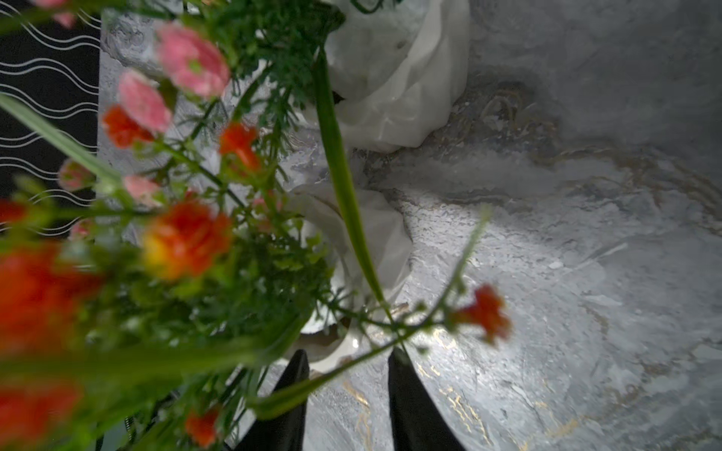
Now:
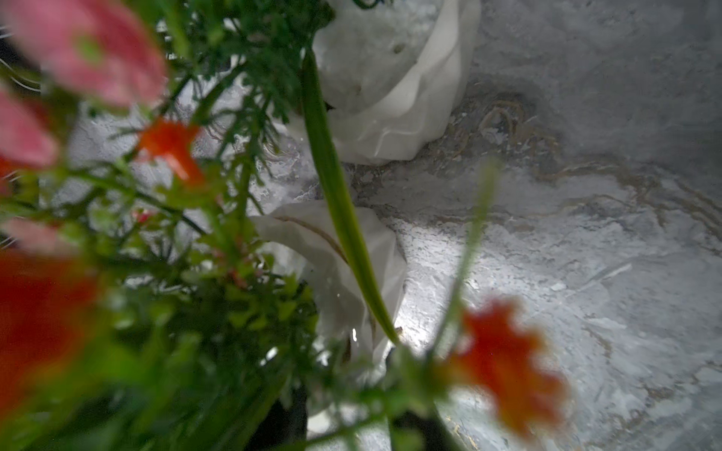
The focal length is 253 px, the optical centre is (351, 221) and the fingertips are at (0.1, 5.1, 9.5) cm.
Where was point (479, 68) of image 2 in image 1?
[481, 60]
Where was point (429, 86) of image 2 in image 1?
[421, 77]
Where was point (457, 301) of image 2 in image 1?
[458, 277]
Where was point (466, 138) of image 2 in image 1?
[469, 125]
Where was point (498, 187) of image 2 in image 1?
[499, 171]
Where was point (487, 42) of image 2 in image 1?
[488, 35]
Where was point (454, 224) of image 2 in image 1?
[456, 206]
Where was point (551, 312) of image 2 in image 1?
[548, 289]
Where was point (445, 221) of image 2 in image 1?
[448, 203]
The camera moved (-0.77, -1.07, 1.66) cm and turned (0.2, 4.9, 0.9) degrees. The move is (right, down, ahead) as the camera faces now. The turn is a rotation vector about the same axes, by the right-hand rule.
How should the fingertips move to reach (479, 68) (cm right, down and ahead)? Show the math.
Match in image 1: (481, 60)
Lens distortion: small
Corrected for the turn = (481, 60) rotated by (-0.2, -4.9, -0.9) degrees = (452, 66)
Disparity in x = 452 - 479 = -27 px
Pixels from centre = 452 - 351 = 101 px
Depth = (focal length * move right - pixels from centre * move ahead) / disparity = (253 * (-0.77) - 101 * 1.66) / (-27) = (-194.81 - 167.66) / (-27) = -362.47 / (-27) = 13.4 cm
Right of the camera ≈ 6.8 cm
Down from the camera ≈ -7.6 cm
Offset = (right, down, depth) - fingertips = (6.8, -7.6, 13.4) - (0.1, 5.1, 9.5) = (6.7, -12.7, 3.9) cm
If I closed now, would that point be between the fingertips? no
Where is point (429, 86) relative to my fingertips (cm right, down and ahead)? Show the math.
Match in image 1: (421, 77)
Lens distortion: small
Corrected for the turn = (421, 77) rotated by (-0.2, -4.9, -0.9) degrees = (396, 80)
Disparity in x = 396 - 429 = -33 px
Pixels from centre = 396 - 351 = 45 px
Depth = (focal length * move right - pixels from centre * move ahead) / disparity = (253 * (-0.77) - 45 * 1.66) / (-33) = (-194.81 - 74.7) / (-33) = -269.51 / (-33) = 8.2 cm
Right of the camera ≈ 2.5 cm
Down from the camera ≈ -4.1 cm
Offset = (right, down, depth) - fingertips = (2.5, -4.1, 8.2) - (0.1, 5.1, 9.5) = (2.4, -9.2, -1.3) cm
If I closed now, would that point be between the fingertips? no
